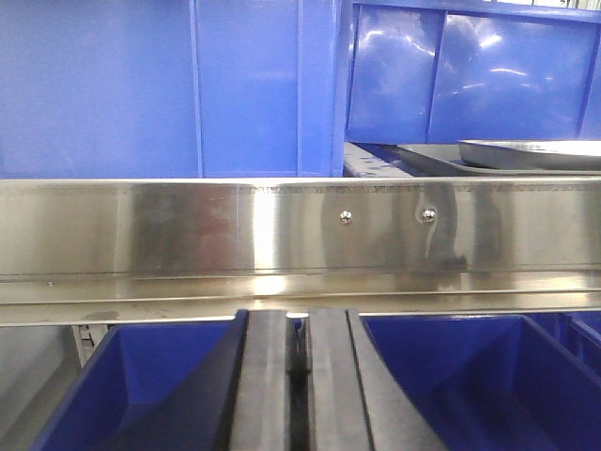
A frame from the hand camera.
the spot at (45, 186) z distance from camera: 29.2 centimeters
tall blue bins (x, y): (470, 74)
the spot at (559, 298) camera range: 32.4 centimeters
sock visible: false
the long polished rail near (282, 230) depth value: 30.6 centimeters
